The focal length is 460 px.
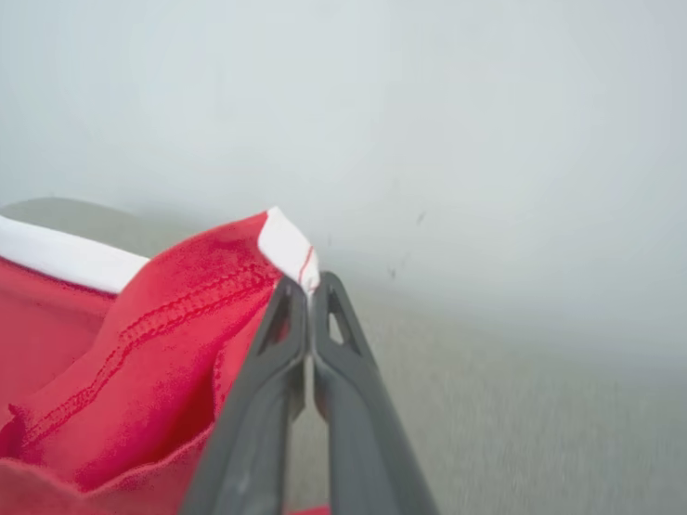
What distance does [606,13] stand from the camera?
1.099 ft

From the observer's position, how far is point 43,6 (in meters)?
0.616

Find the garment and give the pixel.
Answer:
(10, 350)

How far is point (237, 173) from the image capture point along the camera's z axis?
611 mm

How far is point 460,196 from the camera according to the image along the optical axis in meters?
0.474

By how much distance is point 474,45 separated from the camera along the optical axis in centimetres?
38.9

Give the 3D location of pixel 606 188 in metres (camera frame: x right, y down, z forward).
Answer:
(0.230, -0.060, 0.404)

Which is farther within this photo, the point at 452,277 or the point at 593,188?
the point at 452,277

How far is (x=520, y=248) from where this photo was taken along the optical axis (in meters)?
0.475

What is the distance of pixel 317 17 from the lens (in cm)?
44.1

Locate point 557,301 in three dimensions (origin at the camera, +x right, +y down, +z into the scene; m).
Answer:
(0.223, 0.045, 0.488)

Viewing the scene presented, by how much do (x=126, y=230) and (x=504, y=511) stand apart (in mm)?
411

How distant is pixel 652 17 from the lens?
324 millimetres

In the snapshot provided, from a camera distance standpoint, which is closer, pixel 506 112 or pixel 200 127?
pixel 506 112

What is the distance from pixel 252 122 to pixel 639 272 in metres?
0.442

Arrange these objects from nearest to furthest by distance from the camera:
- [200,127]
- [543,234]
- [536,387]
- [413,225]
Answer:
[536,387]
[543,234]
[413,225]
[200,127]

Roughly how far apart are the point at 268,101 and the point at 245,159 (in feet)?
0.314

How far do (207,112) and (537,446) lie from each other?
0.515m
